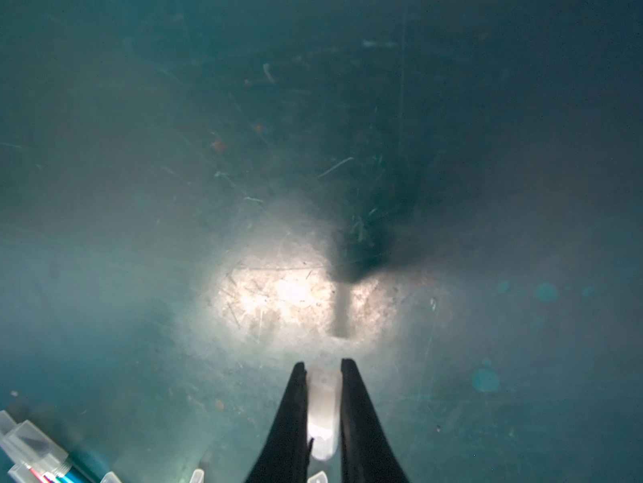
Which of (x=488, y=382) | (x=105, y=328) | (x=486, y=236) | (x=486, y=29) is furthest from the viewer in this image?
(x=105, y=328)

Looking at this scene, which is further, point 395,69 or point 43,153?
point 43,153

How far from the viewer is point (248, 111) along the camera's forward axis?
0.312 ft

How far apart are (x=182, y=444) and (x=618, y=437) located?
229 mm

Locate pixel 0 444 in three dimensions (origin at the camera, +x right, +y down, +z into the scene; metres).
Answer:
(-0.249, 0.146, 0.216)

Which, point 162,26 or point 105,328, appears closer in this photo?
point 162,26

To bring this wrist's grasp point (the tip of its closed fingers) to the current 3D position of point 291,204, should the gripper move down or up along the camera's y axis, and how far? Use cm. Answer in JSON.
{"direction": "up", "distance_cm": 5.9}

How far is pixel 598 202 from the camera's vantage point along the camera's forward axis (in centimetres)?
8.8

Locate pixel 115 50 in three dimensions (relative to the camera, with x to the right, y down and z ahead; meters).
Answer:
(-0.075, -0.065, 0.095)

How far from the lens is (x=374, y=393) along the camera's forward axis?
0.444 feet

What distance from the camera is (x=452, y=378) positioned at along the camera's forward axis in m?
0.124

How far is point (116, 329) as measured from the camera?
0.494 feet

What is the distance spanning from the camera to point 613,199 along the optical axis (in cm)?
8.7

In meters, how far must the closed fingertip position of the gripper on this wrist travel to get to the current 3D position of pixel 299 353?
0.037

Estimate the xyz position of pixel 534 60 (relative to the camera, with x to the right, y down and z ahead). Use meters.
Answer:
(0.062, -0.049, 0.076)

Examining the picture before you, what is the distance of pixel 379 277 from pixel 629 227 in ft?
0.268

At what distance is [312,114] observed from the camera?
92mm

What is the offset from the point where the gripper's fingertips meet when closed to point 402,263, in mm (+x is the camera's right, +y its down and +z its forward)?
(32, -38, 10)

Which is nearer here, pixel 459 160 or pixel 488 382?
pixel 459 160

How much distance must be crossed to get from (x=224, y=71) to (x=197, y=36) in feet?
0.043

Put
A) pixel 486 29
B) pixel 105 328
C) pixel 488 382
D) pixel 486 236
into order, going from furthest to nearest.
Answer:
pixel 105 328 → pixel 488 382 → pixel 486 236 → pixel 486 29

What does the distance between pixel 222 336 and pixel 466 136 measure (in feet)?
0.438

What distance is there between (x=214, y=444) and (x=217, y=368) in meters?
0.061

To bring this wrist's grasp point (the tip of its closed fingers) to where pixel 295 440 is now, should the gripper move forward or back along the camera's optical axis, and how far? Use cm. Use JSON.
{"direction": "back", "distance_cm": 3.2}

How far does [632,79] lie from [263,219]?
0.398 feet

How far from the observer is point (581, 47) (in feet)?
0.242

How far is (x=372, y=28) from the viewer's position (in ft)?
0.261
